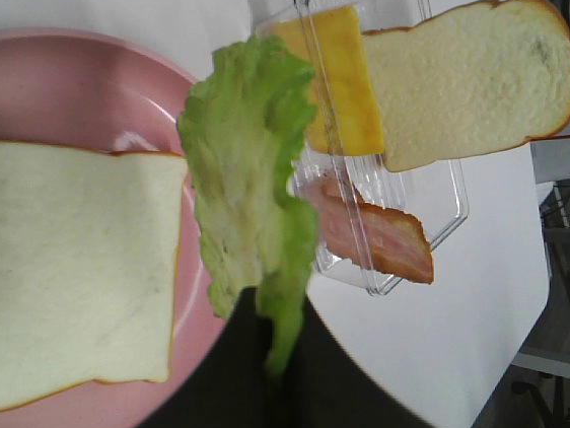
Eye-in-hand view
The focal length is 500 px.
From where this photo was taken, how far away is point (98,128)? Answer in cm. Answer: It's 22.7 centimeters away.
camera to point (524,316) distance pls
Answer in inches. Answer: Depth: 24.3 inches.
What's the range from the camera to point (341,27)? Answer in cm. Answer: I'd estimate 25.7 centimeters.
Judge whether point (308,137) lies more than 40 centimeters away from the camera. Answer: nope
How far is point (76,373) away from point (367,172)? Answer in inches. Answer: The distance is about 9.9 inches.
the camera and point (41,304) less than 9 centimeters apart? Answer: nope
